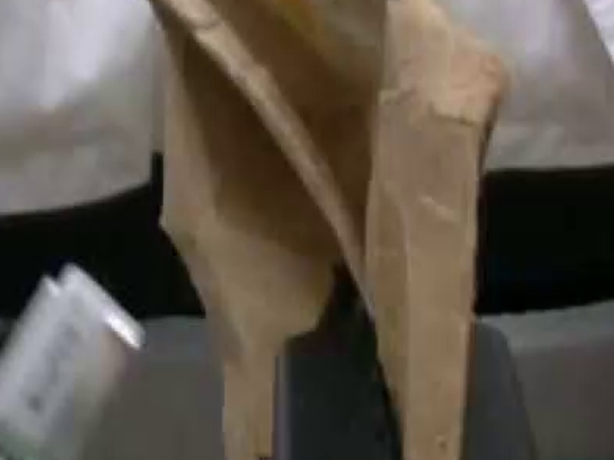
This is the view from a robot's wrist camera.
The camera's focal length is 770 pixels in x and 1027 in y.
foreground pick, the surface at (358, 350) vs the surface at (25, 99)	the surface at (358, 350)
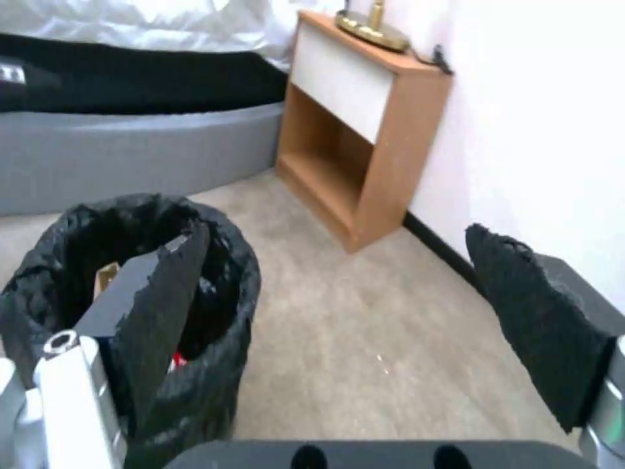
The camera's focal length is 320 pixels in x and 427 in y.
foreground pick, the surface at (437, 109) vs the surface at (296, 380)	the surface at (296, 380)
